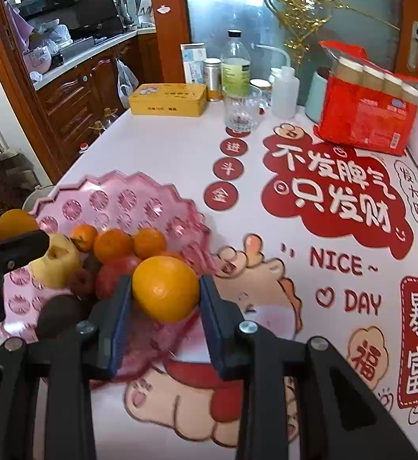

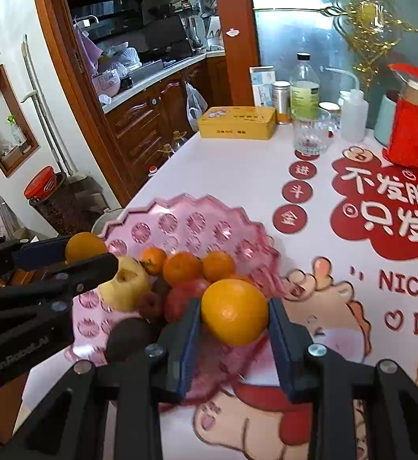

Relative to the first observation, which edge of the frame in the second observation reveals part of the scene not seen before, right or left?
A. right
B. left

B

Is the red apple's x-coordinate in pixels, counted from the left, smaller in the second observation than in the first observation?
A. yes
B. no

B

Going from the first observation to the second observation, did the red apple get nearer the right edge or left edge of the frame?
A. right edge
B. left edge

A

